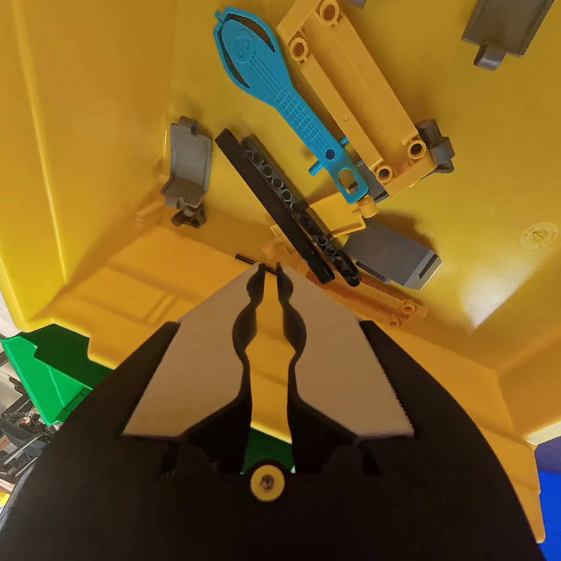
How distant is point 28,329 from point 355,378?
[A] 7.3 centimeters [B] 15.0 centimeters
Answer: [B] 15.0 centimeters
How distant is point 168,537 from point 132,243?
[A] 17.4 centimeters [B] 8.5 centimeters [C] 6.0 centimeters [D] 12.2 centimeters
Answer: [A] 17.4 centimeters
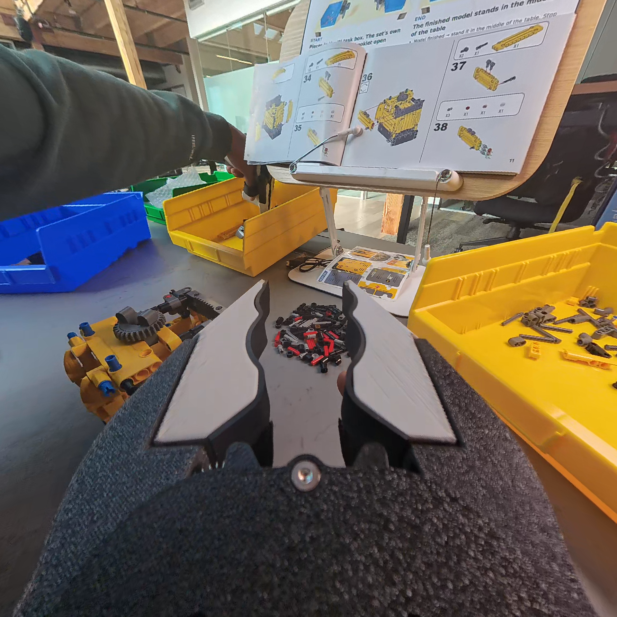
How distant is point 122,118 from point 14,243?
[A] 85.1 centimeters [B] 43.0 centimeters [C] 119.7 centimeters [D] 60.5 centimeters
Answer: [B] 43.0 centimeters
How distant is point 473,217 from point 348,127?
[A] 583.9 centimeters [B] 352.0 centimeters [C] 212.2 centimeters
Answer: [B] 352.0 centimeters
